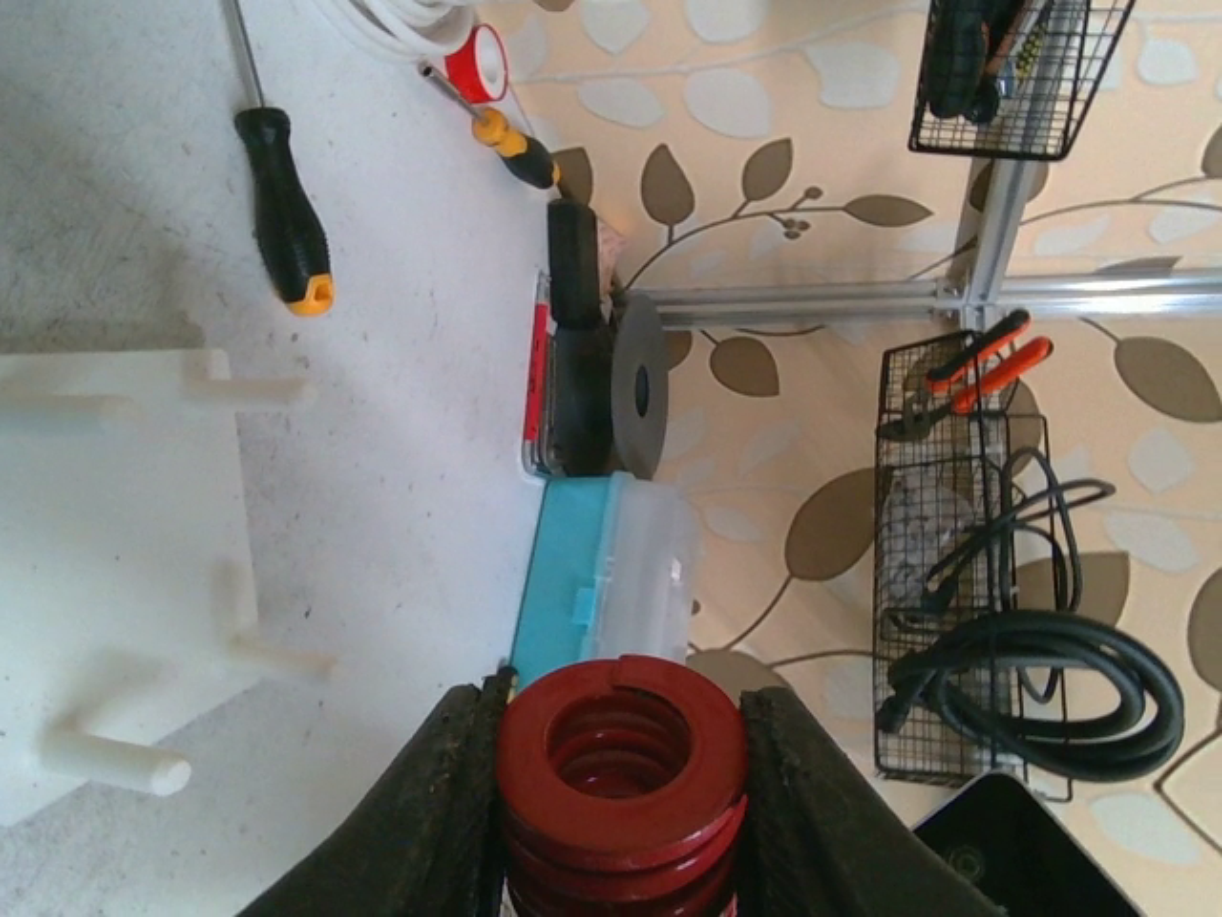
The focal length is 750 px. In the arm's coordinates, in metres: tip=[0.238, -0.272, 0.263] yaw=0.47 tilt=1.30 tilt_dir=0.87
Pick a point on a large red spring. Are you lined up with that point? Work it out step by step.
Large red spring: at (621, 753)
Spot straight below the gripper: (628, 729)
Offset right in the picture ~ -0.001 m
Offset up in the picture ~ -0.003 m
Picture right, in the arm's axes = (cos(yaw), sin(yaw)) = (cos(0.47), sin(0.47)) = (0.892, 0.453)
Picture up, in the arm's axes = (-sin(yaw), cos(yaw)) = (-0.453, 0.892)
Move = offset right * picture right + offset up * picture up = -0.001 * (0.892, 0.453) + (-0.003) * (-0.453, 0.892) = (0.000, -0.003) m
Goal = tip + move = (0.238, -0.272) + (0.000, -0.003) = (0.238, -0.275) m
Length of the move = sqrt(0.000**2 + (-0.003)**2) = 0.003 m
Lined up (within 0.02 m)? 0.003 < 0.02, so yes
